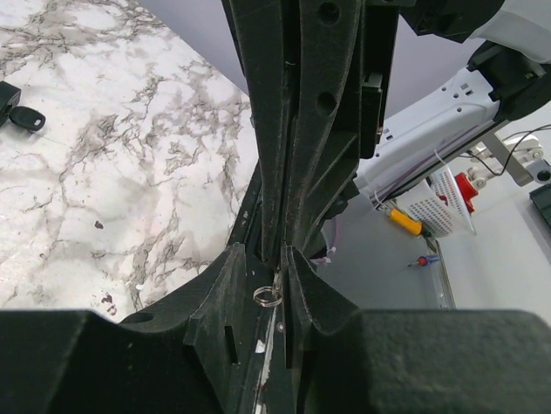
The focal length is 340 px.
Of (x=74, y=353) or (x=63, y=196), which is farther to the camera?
(x=63, y=196)

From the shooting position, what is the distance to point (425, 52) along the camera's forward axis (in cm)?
67.3

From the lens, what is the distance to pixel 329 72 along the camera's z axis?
13.1cm

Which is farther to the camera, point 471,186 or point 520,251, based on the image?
point 520,251

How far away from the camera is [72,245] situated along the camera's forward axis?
32.4cm

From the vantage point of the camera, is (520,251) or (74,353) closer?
(74,353)

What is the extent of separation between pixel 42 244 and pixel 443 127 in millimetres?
451

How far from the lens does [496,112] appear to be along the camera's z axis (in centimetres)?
41.1

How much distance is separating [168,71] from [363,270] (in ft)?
1.625

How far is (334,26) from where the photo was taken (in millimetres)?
120

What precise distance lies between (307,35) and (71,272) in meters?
0.297

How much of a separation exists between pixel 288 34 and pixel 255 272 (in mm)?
367

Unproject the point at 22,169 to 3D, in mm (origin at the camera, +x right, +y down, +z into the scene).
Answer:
(-246, -37, 331)

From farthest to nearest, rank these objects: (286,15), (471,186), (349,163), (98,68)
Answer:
(471,186) → (98,68) → (349,163) → (286,15)

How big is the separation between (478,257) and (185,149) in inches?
99.77

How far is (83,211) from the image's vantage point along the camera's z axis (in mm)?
348

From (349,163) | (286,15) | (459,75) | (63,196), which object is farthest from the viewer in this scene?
(459,75)

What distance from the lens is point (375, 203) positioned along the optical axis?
83.1 centimetres

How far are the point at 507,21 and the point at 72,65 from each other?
19.06 inches

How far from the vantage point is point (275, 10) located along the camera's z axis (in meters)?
0.123

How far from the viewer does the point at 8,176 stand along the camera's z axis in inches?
12.55

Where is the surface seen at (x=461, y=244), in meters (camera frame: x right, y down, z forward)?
(1.414, 0.288, 2.564)

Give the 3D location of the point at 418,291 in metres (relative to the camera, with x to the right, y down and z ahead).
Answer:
(0.319, 0.187, 0.751)
